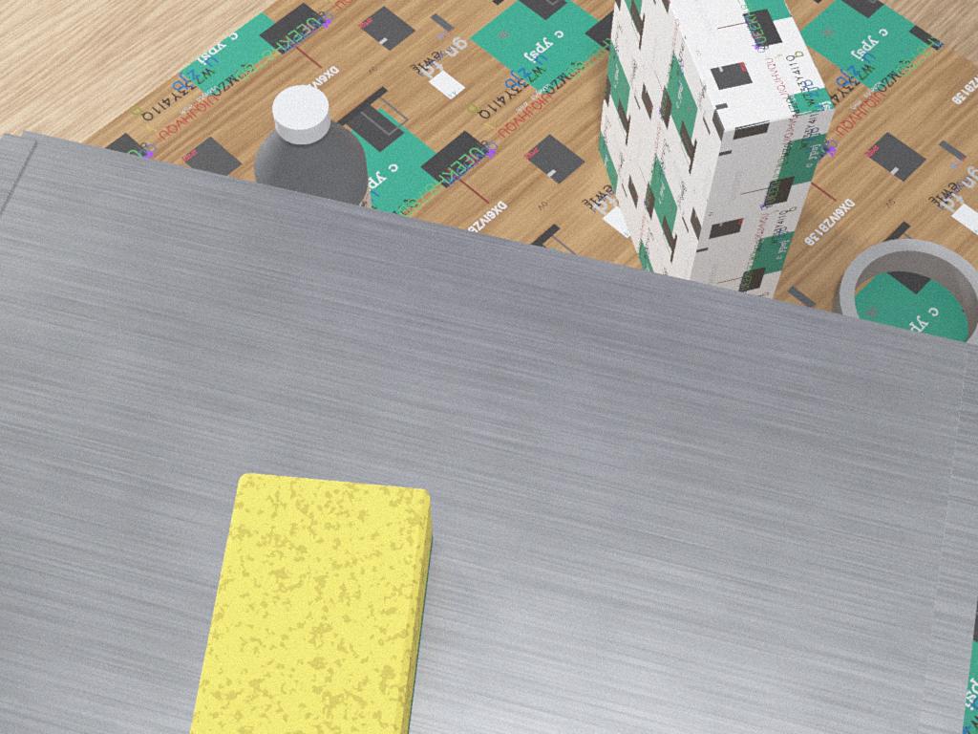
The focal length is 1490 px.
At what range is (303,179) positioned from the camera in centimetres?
81.9

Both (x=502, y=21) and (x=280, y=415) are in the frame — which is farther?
(x=502, y=21)

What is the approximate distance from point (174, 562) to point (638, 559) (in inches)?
6.14

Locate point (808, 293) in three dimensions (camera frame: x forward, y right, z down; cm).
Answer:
(94.1, 20.2, -4.6)

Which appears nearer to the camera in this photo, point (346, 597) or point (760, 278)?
point (346, 597)

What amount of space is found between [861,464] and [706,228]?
1.003 feet

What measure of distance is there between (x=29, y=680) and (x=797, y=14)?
76.3cm

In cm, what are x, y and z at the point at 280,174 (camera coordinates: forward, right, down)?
(82.2, -11.5, -10.6)

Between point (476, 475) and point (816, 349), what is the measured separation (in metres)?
0.133

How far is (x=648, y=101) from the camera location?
84.9cm

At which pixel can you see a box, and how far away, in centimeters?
[712,136], 74.8 centimeters

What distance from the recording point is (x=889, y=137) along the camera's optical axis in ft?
3.282

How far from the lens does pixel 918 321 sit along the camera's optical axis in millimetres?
932

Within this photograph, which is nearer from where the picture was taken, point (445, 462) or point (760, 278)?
point (445, 462)

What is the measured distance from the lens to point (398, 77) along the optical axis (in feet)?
3.355

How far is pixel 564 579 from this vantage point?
19.60 inches

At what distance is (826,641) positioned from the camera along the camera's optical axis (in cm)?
48.8

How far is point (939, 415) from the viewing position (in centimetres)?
52.8
